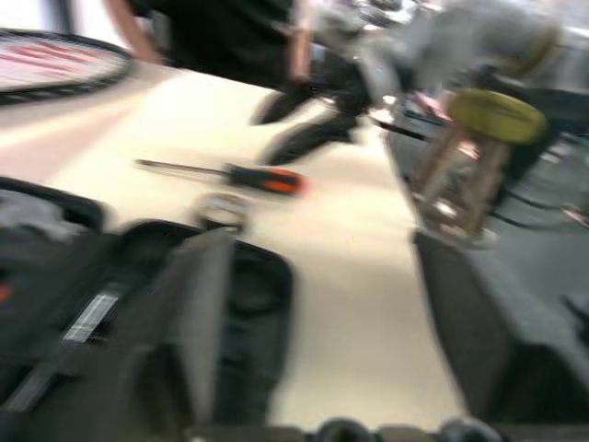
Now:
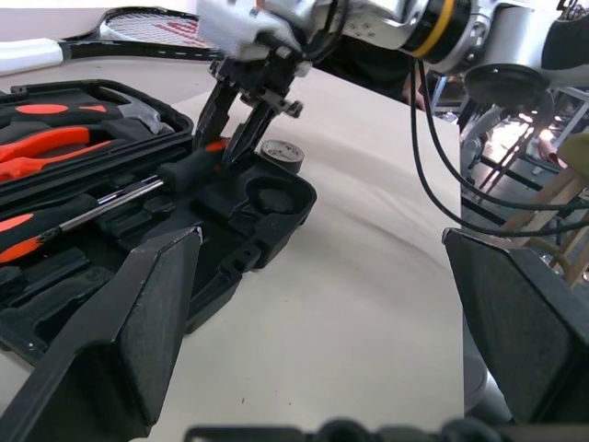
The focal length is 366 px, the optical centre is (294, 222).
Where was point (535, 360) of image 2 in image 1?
on the gripper
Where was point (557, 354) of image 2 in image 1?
on the gripper
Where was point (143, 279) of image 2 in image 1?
on the gripper
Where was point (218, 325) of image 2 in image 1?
out of view
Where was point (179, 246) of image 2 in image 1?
on the gripper
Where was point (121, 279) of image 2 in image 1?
on the gripper
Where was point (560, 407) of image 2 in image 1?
on the gripper
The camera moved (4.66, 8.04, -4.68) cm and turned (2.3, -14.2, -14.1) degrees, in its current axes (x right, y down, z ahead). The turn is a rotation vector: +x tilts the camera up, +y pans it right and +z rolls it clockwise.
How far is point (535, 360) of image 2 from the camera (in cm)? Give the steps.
In image 1: it moves with the camera, so can't triangulate
Depth ~ 6.7 cm
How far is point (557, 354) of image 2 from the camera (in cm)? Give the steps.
In image 1: it moves with the camera, so can't triangulate
Depth ~ 6.2 cm
